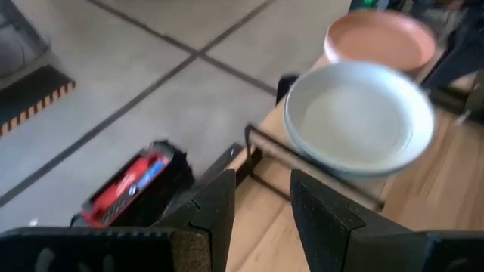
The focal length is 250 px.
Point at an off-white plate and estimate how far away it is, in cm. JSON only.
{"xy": [358, 110], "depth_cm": 37.8}
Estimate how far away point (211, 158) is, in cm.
157.2
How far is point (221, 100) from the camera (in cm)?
187.0
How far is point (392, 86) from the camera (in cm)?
38.1
